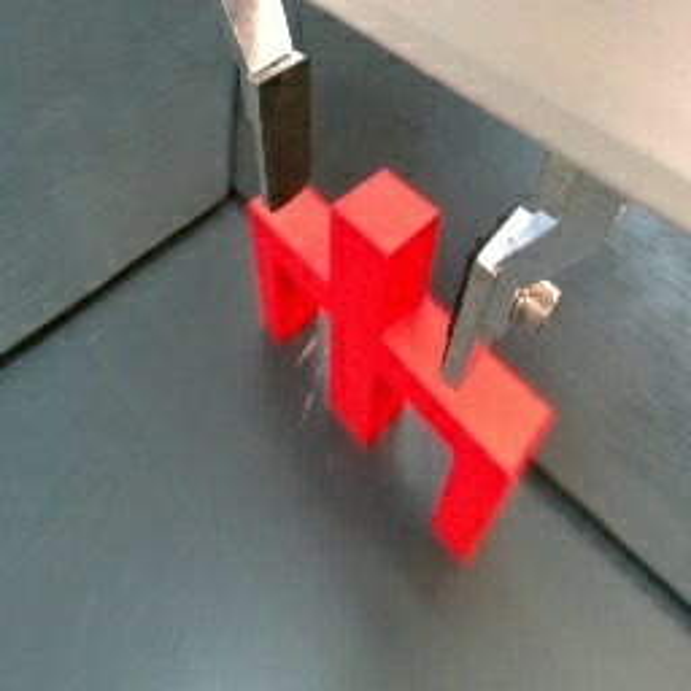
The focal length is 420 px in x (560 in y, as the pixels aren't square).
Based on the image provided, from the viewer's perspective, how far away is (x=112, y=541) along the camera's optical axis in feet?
0.649

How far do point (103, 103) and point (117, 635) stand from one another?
0.772 ft

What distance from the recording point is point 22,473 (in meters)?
0.213

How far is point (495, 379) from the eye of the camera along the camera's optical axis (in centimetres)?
16.4

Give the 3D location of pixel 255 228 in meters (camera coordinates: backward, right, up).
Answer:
(-0.221, -0.043, 0.047)

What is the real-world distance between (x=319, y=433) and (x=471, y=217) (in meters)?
0.123

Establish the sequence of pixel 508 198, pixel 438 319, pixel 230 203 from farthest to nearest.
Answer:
pixel 230 203, pixel 508 198, pixel 438 319

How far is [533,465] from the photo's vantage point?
22.3 centimetres

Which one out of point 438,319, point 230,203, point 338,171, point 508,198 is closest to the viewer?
point 438,319

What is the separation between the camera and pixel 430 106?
247mm

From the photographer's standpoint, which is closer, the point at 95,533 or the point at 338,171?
the point at 95,533

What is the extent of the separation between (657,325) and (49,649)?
0.287 metres

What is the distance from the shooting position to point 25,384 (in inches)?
9.43

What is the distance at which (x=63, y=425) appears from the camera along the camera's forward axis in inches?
8.95

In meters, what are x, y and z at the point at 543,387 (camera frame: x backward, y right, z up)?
(-0.215, 0.106, -0.015)

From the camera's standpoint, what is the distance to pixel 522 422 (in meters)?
0.156

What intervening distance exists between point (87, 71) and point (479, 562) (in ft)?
1.022

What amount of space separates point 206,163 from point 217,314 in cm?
9.7

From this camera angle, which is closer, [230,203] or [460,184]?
[460,184]

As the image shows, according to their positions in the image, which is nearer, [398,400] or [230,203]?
[398,400]

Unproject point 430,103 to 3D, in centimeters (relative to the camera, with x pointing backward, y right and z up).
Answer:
(-24.7, 5.5, 10.8)

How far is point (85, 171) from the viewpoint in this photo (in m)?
0.264

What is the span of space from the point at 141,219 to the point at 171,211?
0.068 feet
